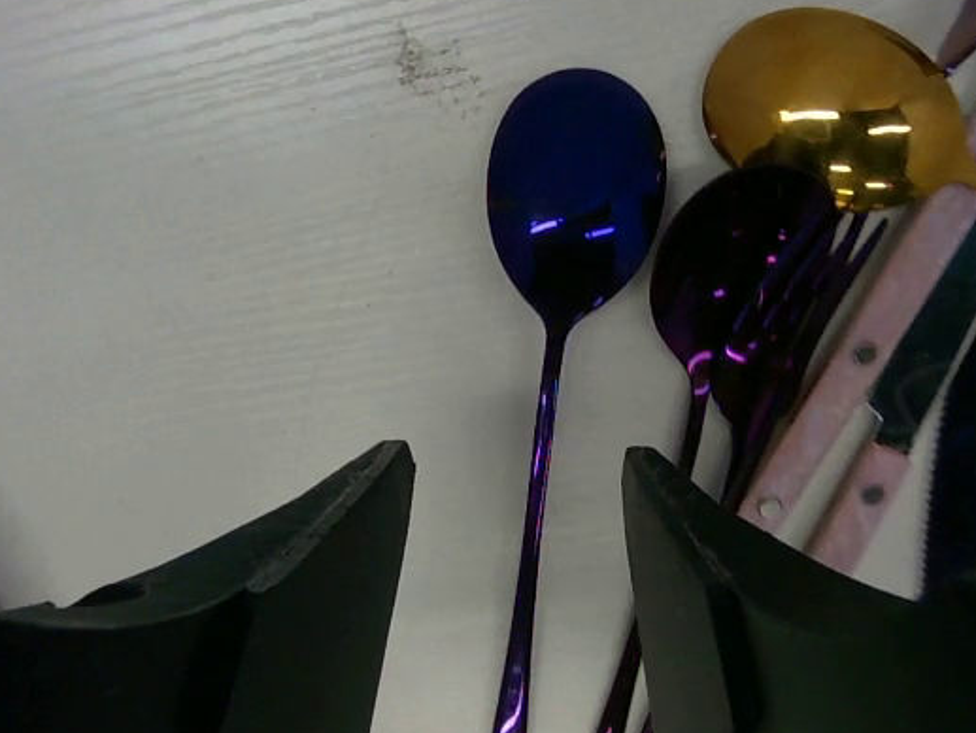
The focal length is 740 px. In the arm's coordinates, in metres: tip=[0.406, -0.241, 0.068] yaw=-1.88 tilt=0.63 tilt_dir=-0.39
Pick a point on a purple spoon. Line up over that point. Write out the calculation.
Purple spoon: pixel (729, 237)
Going straight down, the gripper lands at: (513, 405)
Gap right in the image ≈ 0.045 m
Gap up in the image ≈ 0.044 m
Image right, in the arm's axes = (cos(yaw), sin(yaw)) = (cos(-1.88), sin(-1.88)) = (-0.304, -0.953)
Image up, in the arm's axes = (-sin(yaw), cos(yaw)) = (0.953, -0.304)
Move = gap right × image right + gap up × image up = 0.045 × (-0.304, -0.953) + 0.044 × (0.953, -0.304) = (0.028, -0.056) m
New position = tip + move = (0.406, -0.241) + (0.028, -0.056) = (0.434, -0.297) m
Length of the move = √(0.028² + (-0.056)²) = 0.063 m
Lined up before the move (within 0.02 m)? 0.063 ≥ 0.02, so no
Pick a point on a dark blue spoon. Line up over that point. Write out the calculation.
Dark blue spoon: pixel (578, 146)
Going straight down, the gripper lands at: (513, 405)
Gap right in the image ≈ 0.015 m
Gap up in the image ≈ 0.062 m
Image right, in the arm's axes = (cos(yaw), sin(yaw)) = (cos(-1.88), sin(-1.88)) = (-0.304, -0.953)
Image up, in the arm's axes = (-sin(yaw), cos(yaw)) = (0.953, -0.304)
Move = gap right × image right + gap up × image up = 0.015 × (-0.304, -0.953) + 0.062 × (0.953, -0.304) = (0.055, -0.033) m
New position = tip + move = (0.406, -0.241) + (0.055, -0.033) = (0.461, -0.274) m
Length of the move = √(0.055² + (-0.033)²) = 0.064 m
Lined up before the move (within 0.02 m)? 0.064 ≥ 0.02, so no
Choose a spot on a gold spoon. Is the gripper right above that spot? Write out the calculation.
Gold spoon: pixel (822, 89)
Going straight down, the gripper lands at: (513, 405)
Gap right in the image ≈ 0.065 m
Gap up in the image ≈ 0.074 m
Image right, in the arm's axes = (cos(yaw), sin(yaw)) = (cos(-1.88), sin(-1.88)) = (-0.304, -0.953)
Image up, in the arm's axes = (-sin(yaw), cos(yaw)) = (0.953, -0.304)
Move = gap right × image right + gap up × image up = 0.065 × (-0.304, -0.953) + 0.074 × (0.953, -0.304) = (0.051, -0.084) m
New position = tip + move = (0.406, -0.241) + (0.051, -0.084) = (0.457, -0.325) m
Length of the move = √(0.051² + (-0.084)²) = 0.098 m
Lined up (within 0.02 m)? 0.098 ≥ 0.02, so no
